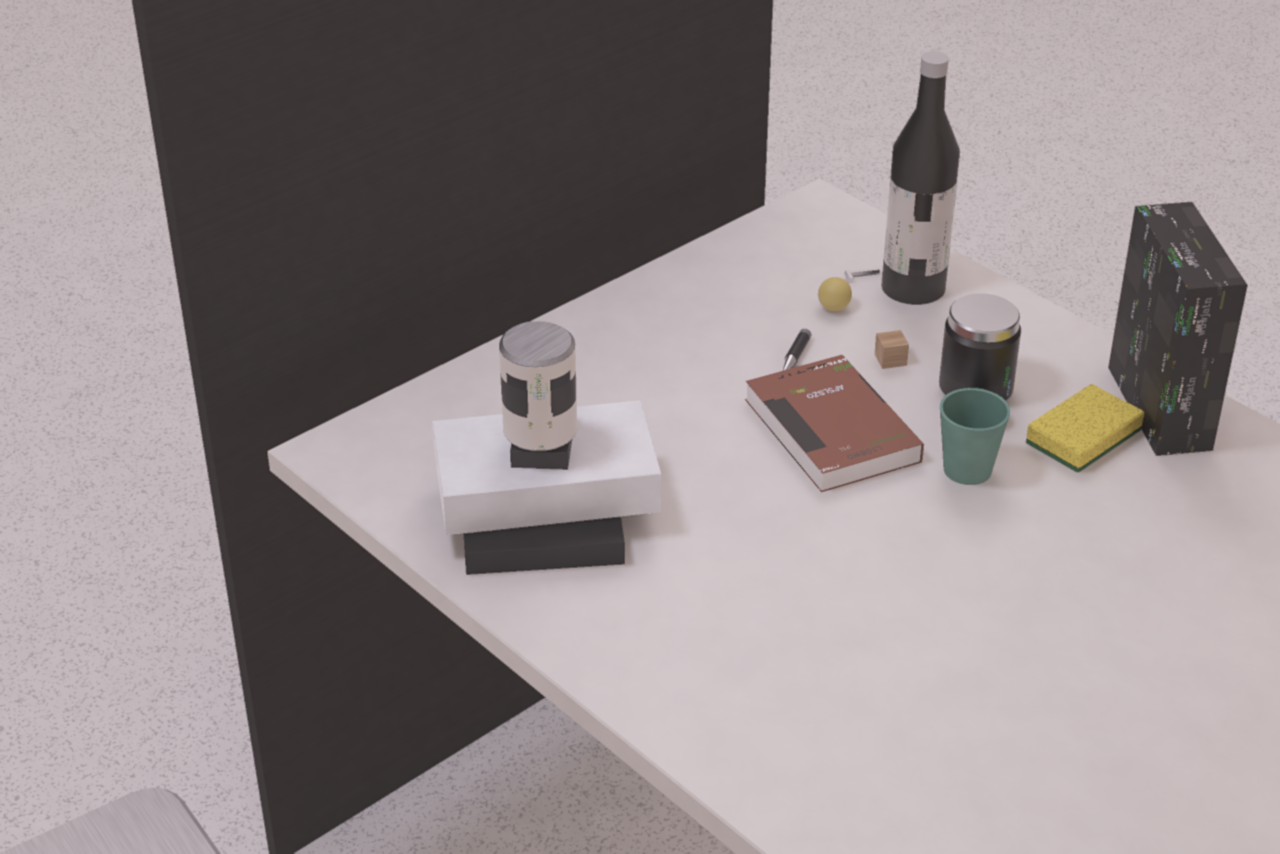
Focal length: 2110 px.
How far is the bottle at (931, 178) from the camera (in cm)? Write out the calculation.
True span ≈ 7.5 cm
Endpoints: (890, 175), (956, 180)
Apparent span = sqrt((956 - 890)^2 + (180 - 175)^2) = 66 px
Distance from the camera = focal length * true span / apparent span = 2110 * 7.5 / 66 = 239.8 cm
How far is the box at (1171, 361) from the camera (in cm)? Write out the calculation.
True span ≈ 26.2 cm
Endpoints: (1156, 455), (1197, 209)
Apparent span = sqrt((1197 - 1156)^2 + (455 - 209)^2) = 249 px
Distance from the camera = focal length * true span / apparent span = 2110 * 26.2 / 249 = 222.0 cm
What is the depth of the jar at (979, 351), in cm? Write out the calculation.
True span ≈ 10.3 cm
Endpoints: (976, 388), (986, 294)
Apparent span = sqrt((986 - 976)^2 + (388 - 294)^2) = 95 px
Distance from the camera = focal length * true span / apparent span = 2110 * 10.3 / 95 = 228.8 cm
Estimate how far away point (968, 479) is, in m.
2.189
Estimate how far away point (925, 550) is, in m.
2.113
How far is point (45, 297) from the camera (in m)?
3.797
